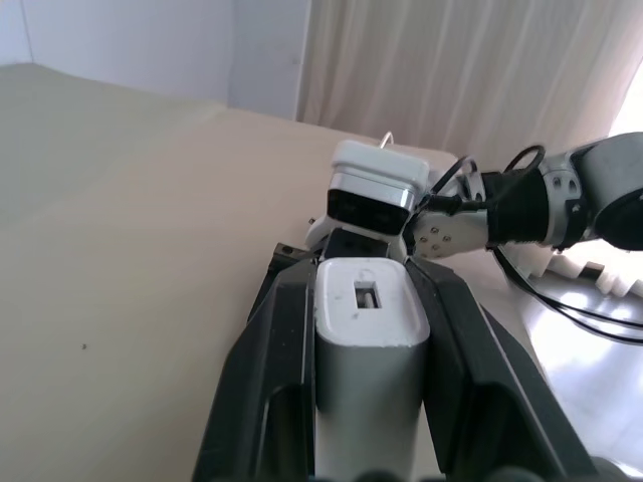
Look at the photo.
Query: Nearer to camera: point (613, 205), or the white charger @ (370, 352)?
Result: The closer one is the white charger @ (370, 352).
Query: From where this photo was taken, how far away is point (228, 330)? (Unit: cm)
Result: I'd say 24.1 centimeters.
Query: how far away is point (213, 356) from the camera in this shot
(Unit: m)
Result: It's roughly 0.222 meters from the lens.
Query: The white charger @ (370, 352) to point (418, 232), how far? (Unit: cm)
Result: approx 22.4 centimeters
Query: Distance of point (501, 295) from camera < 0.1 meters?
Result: No
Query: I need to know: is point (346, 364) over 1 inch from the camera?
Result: Yes
